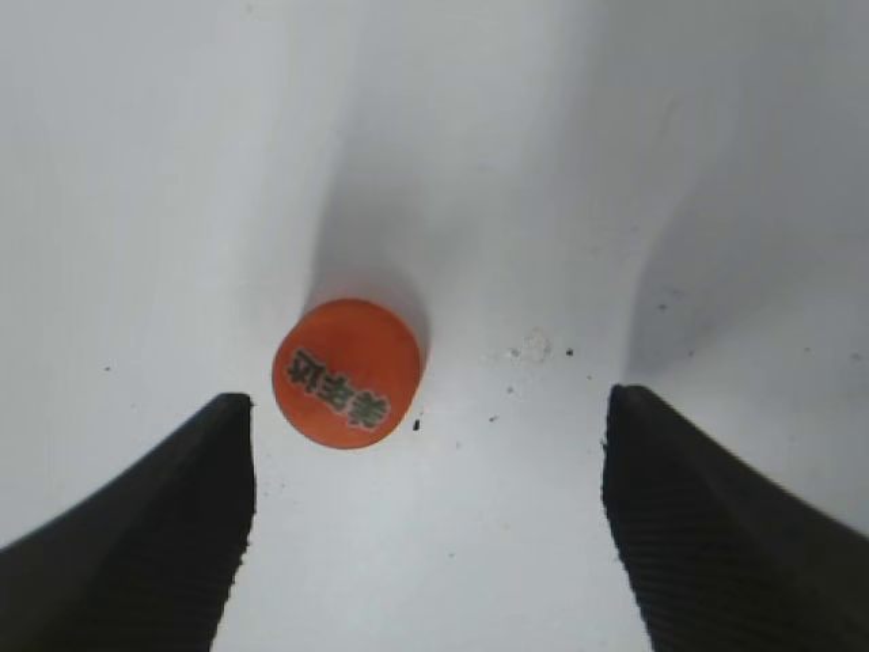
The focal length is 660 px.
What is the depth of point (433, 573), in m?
0.145
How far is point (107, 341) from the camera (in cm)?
15.1
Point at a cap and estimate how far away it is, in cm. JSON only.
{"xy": [346, 371], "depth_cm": 12.1}
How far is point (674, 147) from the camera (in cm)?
10.9
